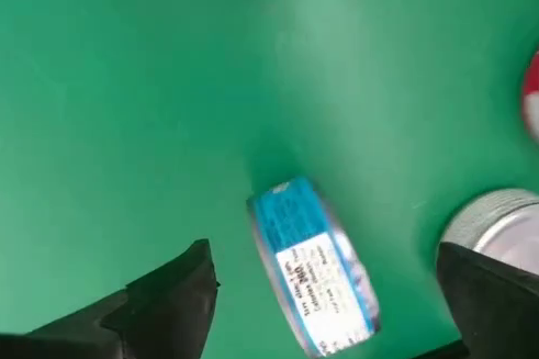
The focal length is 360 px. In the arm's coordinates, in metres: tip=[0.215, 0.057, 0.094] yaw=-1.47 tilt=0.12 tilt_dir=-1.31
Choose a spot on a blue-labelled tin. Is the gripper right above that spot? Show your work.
Blue-labelled tin: at (312, 284)
Going straight down, the gripper lands at: (312, 206)
Error right in the picture ≈ -0.003 m
Error up in the picture ≈ -0.025 m
Picture right, in the arm's axes = (cos(yaw), sin(yaw)) = (cos(-1.47), sin(-1.47)) = (0.101, -0.995)
Picture up, in the arm's axes = (-sin(yaw), cos(yaw)) = (0.995, 0.101)
Move = error right · picture right + error up · picture up = -0.003 · (0.101, -0.995) + (-0.025) · (0.995, 0.101) = (-0.025, 0.000) m
New position = tip + move = (0.215, 0.057) + (-0.025, 0.000) = (0.190, 0.057) m
Distance to move = √((-0.025)² + 0.000²) = 0.025 m
Lined up (within 0.02 m)? 0.025 ≥ 0.02, so no
